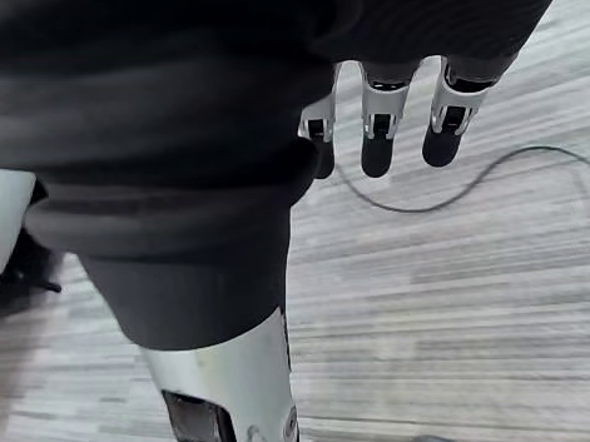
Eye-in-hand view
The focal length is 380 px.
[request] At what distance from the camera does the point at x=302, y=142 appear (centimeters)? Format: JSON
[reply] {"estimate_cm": 6.8}
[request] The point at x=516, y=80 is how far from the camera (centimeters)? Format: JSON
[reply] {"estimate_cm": 63.4}
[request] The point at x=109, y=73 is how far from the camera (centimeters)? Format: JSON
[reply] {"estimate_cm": 4.7}
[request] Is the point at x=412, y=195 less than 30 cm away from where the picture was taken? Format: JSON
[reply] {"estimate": false}
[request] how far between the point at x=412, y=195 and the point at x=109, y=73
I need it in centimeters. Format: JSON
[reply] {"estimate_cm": 63.9}
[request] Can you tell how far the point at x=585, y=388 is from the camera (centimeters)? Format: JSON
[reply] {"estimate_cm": 42.8}
